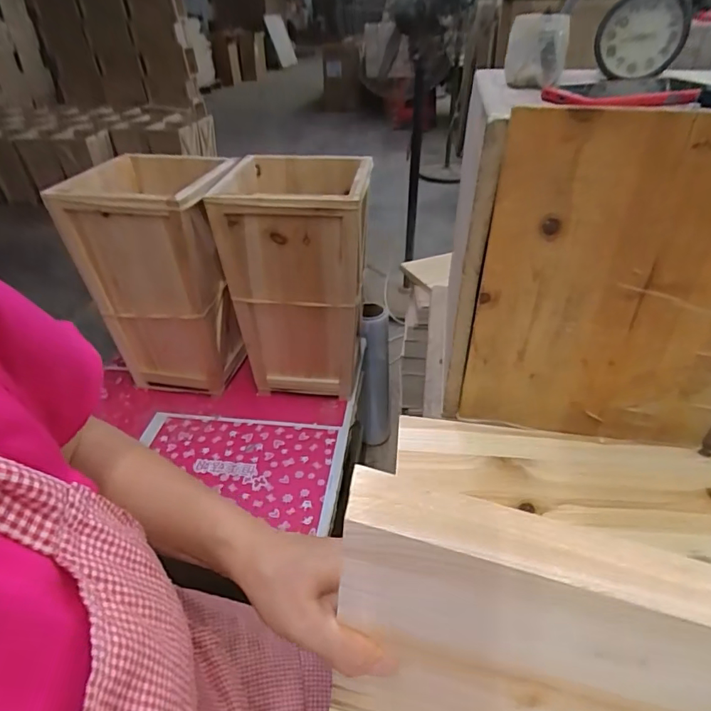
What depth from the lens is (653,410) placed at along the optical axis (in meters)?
0.557

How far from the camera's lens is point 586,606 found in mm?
225

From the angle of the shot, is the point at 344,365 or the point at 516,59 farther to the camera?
the point at 344,365

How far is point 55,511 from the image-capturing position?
216 mm

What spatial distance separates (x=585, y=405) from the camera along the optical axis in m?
0.574

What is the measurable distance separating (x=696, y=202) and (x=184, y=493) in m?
0.497

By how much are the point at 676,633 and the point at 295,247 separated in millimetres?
733

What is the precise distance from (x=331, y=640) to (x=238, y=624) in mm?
249

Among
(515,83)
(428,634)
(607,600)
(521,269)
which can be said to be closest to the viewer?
(607,600)

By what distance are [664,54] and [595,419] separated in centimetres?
42.5

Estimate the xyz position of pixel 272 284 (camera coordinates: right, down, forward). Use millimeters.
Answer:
(-152, -129, 880)

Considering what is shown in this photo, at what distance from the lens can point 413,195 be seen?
223.7 cm

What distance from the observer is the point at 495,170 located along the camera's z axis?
0.449 m

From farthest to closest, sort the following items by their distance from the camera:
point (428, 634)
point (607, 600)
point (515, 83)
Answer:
point (515, 83)
point (428, 634)
point (607, 600)

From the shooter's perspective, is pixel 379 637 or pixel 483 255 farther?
pixel 483 255

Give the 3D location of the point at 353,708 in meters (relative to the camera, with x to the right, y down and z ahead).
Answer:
(-0.002, 0.257, 0.350)

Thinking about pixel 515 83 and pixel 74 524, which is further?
pixel 515 83

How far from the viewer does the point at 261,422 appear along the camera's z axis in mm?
987

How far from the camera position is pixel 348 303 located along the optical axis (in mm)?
881

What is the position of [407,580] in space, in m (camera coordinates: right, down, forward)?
(0.027, 0.117, 0.251)

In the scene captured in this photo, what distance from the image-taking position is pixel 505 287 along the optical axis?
0.510 meters

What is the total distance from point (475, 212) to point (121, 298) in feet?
2.353

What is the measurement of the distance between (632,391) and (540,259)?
20.1 cm
